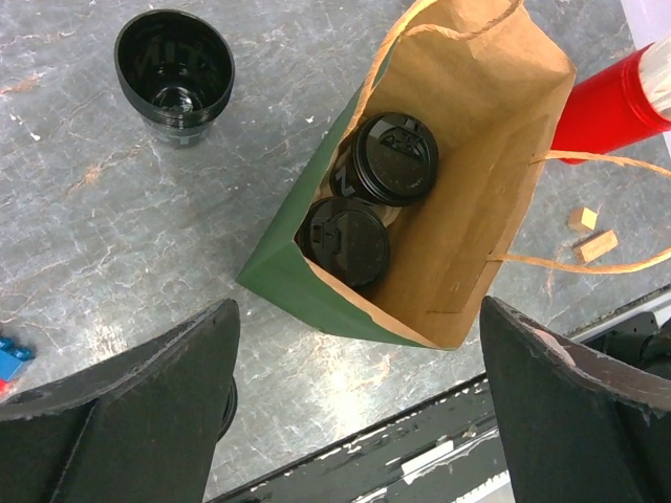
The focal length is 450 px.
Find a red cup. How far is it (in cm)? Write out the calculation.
Location: (610, 119)
Edges: (591, 77), (621, 146)
Size in pixels = √((621 − 591)² + (146 − 77)²) = 75 px
True size ≈ 9.6 cm
Distance = focal length × true size ÷ size in pixels = 450 × 9.6 ÷ 75 = 57.6 cm
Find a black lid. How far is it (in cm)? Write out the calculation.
Location: (394, 152)
Edges: (382, 114), (411, 201)
Size in pixels = √((411 − 382)² + (201 − 114)²) = 92 px
True size ≈ 8.3 cm
Distance = focal length × true size ÷ size in pixels = 450 × 8.3 ÷ 92 = 40.6 cm
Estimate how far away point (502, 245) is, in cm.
26.7
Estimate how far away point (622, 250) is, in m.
0.683
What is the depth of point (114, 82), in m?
0.447
